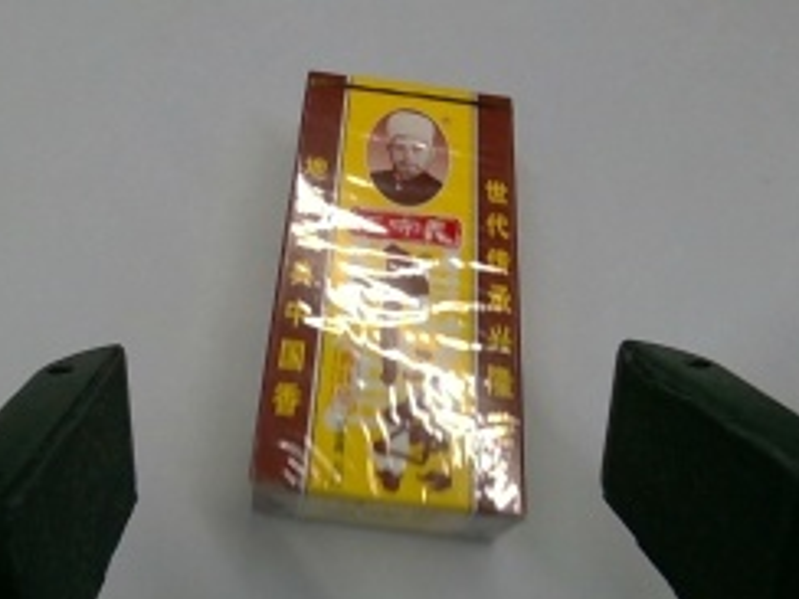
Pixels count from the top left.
[request] narrower than 11 centimeters, the yellow box at (394,306)?
[reply] Yes
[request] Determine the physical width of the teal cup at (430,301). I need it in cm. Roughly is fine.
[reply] Can't see any teal cup
